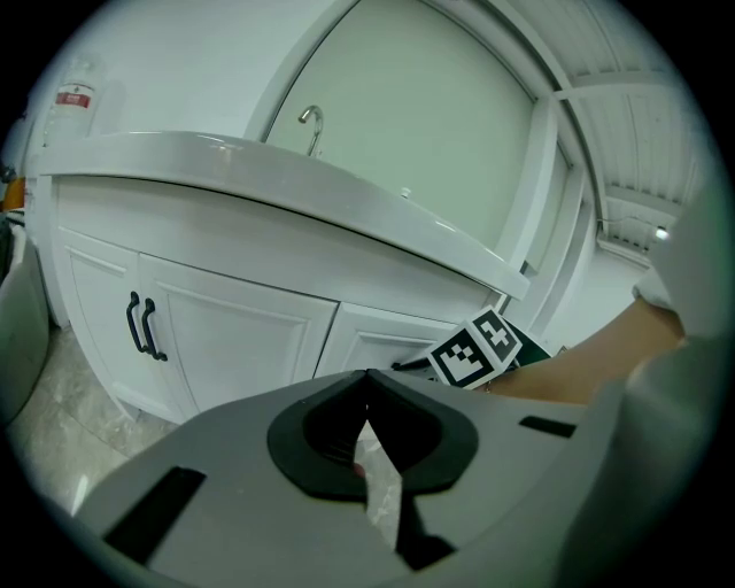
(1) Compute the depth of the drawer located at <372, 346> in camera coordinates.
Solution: Approx. 0.268 m.
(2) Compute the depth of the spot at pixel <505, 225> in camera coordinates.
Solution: Approx. 0.997 m.
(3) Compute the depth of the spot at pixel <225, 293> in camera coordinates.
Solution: Approx. 0.182 m.
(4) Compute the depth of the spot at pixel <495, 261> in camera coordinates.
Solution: Approx. 0.224 m.
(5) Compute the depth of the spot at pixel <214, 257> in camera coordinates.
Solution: Approx. 0.162 m.
